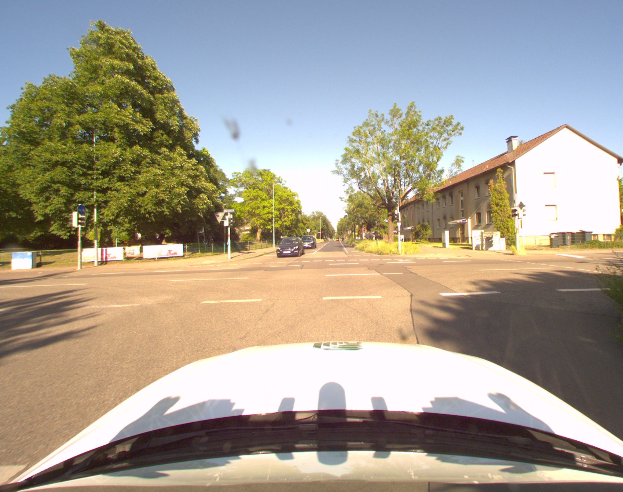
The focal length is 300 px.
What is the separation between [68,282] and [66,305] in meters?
5.74

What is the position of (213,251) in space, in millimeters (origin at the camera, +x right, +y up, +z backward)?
(-8095, -366, -25566)

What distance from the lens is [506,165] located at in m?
24.8

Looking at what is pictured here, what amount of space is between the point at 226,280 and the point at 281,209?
34773mm

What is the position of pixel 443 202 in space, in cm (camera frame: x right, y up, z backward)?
(1779, 573, -3822)

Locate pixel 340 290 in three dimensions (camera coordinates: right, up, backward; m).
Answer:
(0.82, -1.17, -8.04)

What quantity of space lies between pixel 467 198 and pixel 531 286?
2714 centimetres

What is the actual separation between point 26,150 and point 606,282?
25.7 meters

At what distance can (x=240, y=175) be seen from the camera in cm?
4333

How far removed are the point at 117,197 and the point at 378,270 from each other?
1877cm

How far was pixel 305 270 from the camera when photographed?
12.7 meters

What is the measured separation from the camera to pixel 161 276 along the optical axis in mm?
12899

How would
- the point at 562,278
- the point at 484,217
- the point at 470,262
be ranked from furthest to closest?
the point at 484,217, the point at 470,262, the point at 562,278

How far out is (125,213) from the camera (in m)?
18.9

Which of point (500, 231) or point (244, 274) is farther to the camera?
point (500, 231)

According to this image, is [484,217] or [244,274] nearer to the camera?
[244,274]

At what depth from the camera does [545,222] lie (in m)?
23.4

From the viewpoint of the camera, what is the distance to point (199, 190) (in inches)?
855

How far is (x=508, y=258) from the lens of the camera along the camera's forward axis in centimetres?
1572

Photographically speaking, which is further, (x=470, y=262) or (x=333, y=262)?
(x=333, y=262)

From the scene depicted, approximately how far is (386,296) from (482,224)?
27210 mm

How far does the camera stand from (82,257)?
20.2 m

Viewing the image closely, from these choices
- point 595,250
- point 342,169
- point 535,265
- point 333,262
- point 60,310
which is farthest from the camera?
point 342,169
